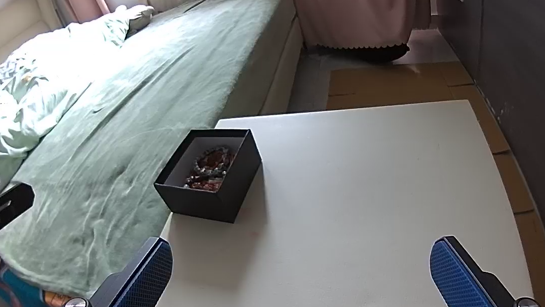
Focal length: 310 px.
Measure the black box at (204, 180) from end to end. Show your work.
Physical size ~ 13.0 cm
Opposite edges: (188, 215), (228, 129)
Size in the image = sqrt((228 - 188)**2 + (215 - 129)**2) = 95 px
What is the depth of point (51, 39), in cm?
106.9
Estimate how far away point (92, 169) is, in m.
0.53
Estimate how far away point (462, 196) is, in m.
0.32
